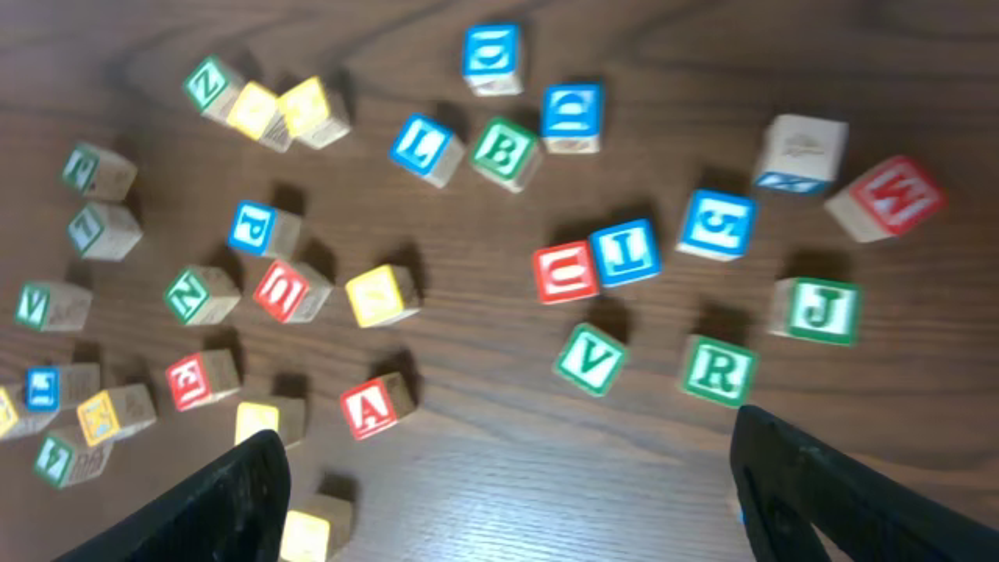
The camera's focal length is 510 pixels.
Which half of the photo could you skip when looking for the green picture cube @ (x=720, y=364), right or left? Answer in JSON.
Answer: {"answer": "left"}
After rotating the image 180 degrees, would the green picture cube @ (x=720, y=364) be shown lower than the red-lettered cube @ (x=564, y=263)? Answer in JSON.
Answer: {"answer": "no"}
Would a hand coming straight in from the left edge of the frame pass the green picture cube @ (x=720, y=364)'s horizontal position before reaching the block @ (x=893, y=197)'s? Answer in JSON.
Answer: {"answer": "yes"}
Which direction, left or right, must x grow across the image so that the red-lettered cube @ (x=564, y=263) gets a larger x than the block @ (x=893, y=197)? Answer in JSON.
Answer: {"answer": "left"}
